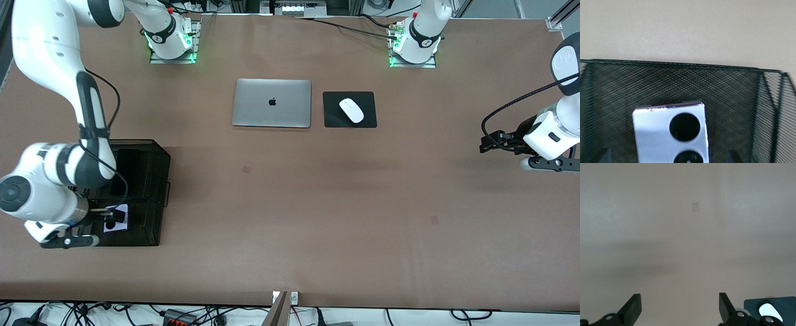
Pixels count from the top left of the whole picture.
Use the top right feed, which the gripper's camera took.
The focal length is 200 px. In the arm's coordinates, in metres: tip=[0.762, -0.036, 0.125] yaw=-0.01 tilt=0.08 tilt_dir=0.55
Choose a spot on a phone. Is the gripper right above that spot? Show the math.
Phone: at (670, 144)
Where the gripper would land: (670, 136)
Error right in the picture: about 0.001 m
Error up in the picture: about -0.007 m
Picture right, in the arm's axes = (cos(yaw), sin(yaw)) = (cos(-0.01), sin(-0.01)) = (1.000, -0.010)
Picture up, in the arm's axes = (-sin(yaw), cos(yaw)) = (0.010, 1.000)
Move = error right * picture right + error up * picture up = 0.001 * (1.000, -0.010) + (-0.007) * (0.010, 1.000) = (0.001, -0.007) m
New position = tip + move = (0.762, -0.036) + (0.001, -0.007) = (0.763, -0.043) m
Distance to move = sqrt(0.001^2 + (-0.007)^2) = 0.007 m
Lined up (within 0.02 m)? 0.007 < 0.02, so yes
